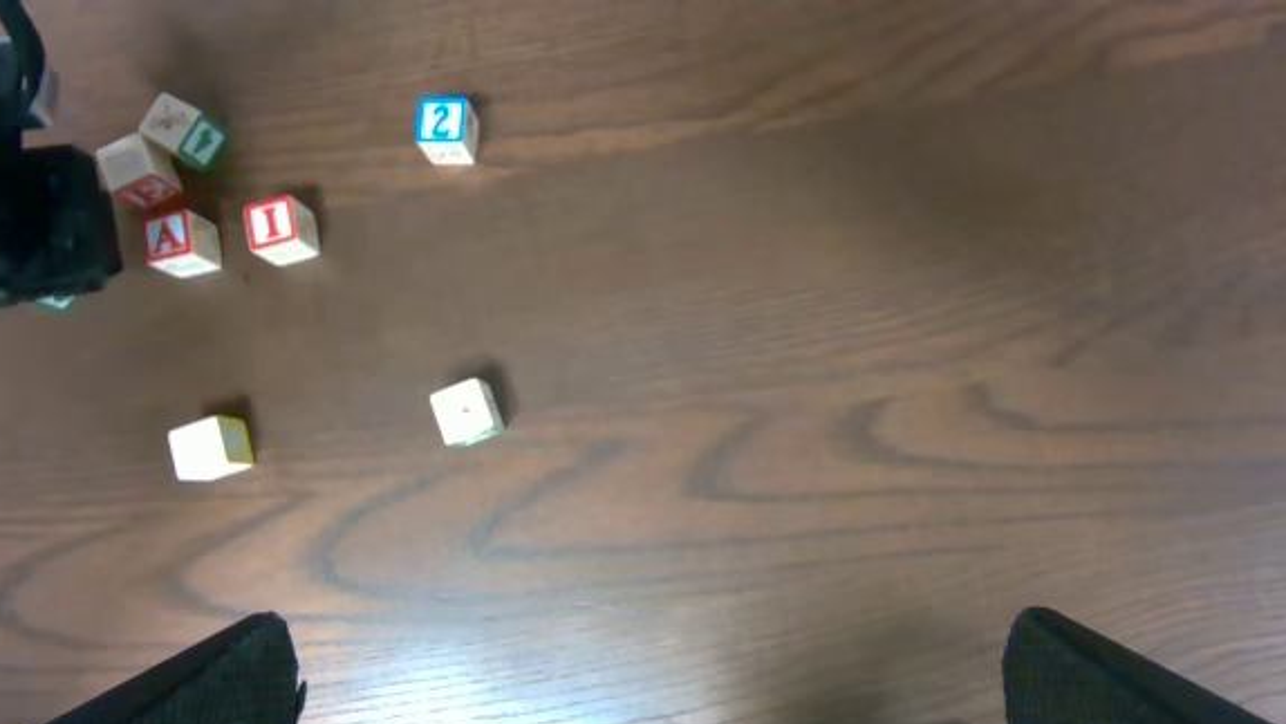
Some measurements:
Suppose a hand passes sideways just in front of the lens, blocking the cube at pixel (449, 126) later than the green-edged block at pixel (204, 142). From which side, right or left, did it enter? left
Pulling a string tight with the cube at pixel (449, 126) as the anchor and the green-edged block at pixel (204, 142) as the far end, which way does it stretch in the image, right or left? left
